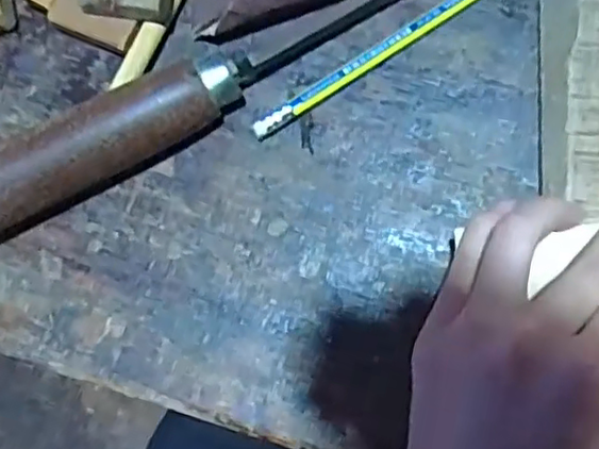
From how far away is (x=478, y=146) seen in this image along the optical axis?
0.30 metres

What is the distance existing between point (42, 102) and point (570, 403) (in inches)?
10.34

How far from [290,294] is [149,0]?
0.460 feet

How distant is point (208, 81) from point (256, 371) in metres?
0.12

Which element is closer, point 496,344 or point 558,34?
point 496,344

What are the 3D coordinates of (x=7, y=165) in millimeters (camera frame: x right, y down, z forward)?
(-115, -24, 295)

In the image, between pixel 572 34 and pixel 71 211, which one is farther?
pixel 71 211

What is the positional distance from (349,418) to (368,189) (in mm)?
97

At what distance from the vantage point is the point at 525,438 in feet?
0.67

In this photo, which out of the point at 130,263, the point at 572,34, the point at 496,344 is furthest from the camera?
the point at 130,263

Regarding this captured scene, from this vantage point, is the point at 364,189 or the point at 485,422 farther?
the point at 364,189

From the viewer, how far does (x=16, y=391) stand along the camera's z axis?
101.8 centimetres

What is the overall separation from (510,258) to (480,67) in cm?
11.6

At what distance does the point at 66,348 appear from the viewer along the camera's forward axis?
12.10 inches

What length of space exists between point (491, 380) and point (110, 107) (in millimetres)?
187

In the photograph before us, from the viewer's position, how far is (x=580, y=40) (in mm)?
281

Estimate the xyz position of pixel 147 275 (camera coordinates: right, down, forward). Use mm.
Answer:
(-64, 22, 310)

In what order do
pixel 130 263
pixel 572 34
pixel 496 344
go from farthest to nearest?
pixel 130 263 → pixel 572 34 → pixel 496 344

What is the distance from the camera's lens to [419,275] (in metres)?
0.29

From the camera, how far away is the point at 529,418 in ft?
0.67

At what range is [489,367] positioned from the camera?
21.3 cm

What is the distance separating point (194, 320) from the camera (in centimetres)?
30.3

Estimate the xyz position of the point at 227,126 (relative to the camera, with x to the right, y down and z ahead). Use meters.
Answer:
(-0.032, -0.045, 0.318)
